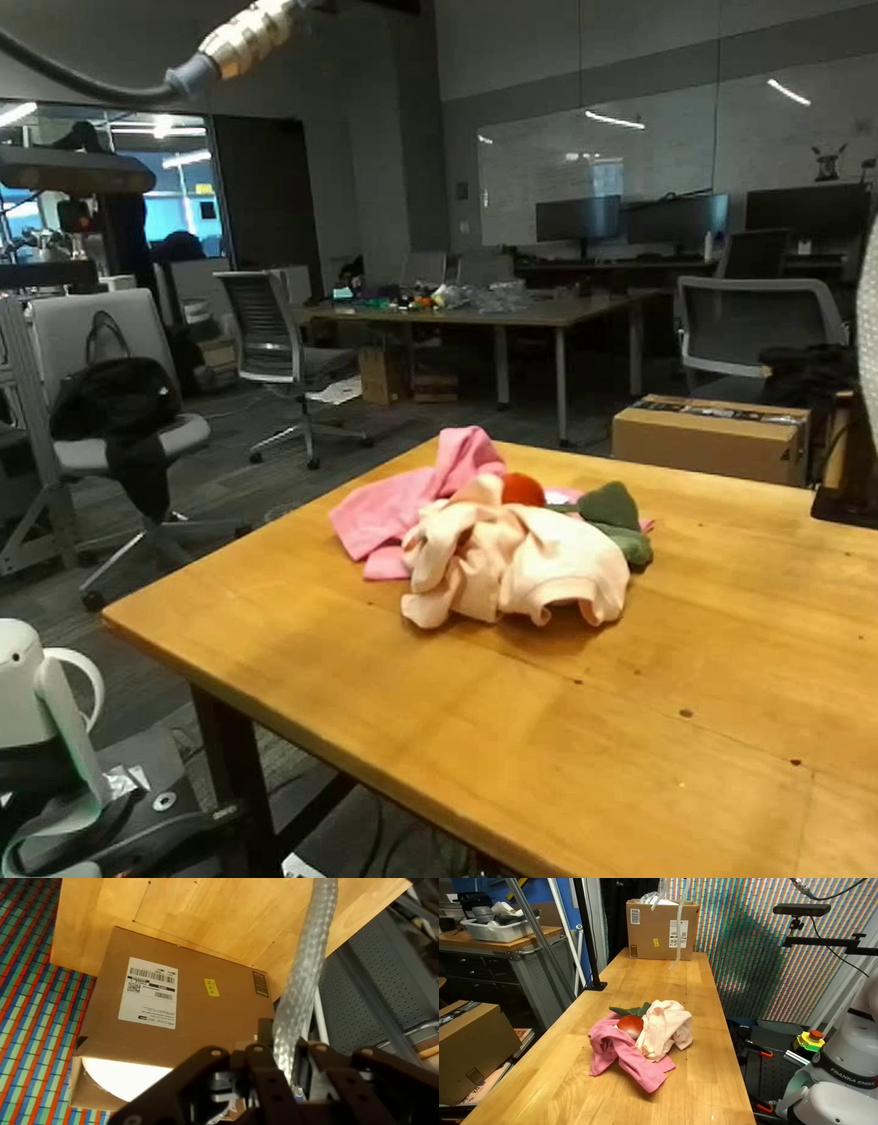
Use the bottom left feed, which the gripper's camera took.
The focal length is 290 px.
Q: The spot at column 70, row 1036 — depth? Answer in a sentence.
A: From the lens, the spot at column 70, row 1036 is about 0.868 m away.
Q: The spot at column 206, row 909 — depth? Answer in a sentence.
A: From the lens, the spot at column 206, row 909 is about 0.602 m away.
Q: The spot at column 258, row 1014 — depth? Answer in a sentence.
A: From the lens, the spot at column 258, row 1014 is about 0.656 m away.
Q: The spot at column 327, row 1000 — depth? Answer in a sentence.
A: From the lens, the spot at column 327, row 1000 is about 1.402 m away.
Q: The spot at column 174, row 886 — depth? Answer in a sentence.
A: From the lens, the spot at column 174, row 886 is about 0.558 m away.
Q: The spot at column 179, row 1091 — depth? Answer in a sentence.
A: From the lens, the spot at column 179, row 1091 is about 0.098 m away.
